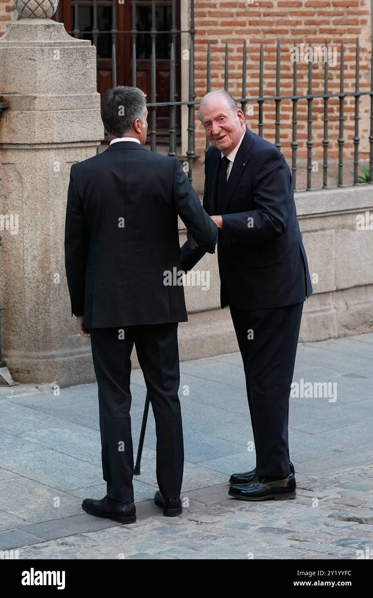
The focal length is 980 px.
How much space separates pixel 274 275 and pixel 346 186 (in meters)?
4.10

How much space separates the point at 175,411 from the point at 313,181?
25.2 feet

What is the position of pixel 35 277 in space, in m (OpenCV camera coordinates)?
(-1.05, -0.15, 6.87)

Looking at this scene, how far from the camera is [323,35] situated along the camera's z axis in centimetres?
1200

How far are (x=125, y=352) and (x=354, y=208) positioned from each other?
179 inches

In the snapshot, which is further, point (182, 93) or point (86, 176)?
point (182, 93)

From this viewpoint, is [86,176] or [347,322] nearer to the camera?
[86,176]

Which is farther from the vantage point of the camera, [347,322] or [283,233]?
[347,322]

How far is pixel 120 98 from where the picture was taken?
4301 millimetres

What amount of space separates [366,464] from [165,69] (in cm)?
857

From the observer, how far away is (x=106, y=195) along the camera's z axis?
171 inches

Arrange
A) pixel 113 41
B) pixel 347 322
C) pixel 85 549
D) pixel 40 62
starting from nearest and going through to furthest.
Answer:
pixel 85 549
pixel 40 62
pixel 347 322
pixel 113 41

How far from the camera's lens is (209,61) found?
7.44 m

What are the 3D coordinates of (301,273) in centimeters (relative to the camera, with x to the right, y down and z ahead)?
(57, -13, 491)

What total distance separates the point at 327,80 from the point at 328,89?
391 centimetres

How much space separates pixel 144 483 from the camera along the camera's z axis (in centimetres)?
512

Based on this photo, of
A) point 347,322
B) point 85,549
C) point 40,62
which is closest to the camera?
point 85,549

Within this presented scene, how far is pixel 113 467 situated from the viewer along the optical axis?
14.9 feet

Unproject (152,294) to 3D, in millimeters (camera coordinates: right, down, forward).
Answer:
(-154, -23, 4473)

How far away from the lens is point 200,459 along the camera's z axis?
18.1 feet

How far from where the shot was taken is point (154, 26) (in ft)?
40.3

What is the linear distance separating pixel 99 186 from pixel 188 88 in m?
8.05

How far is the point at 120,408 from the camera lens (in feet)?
14.9
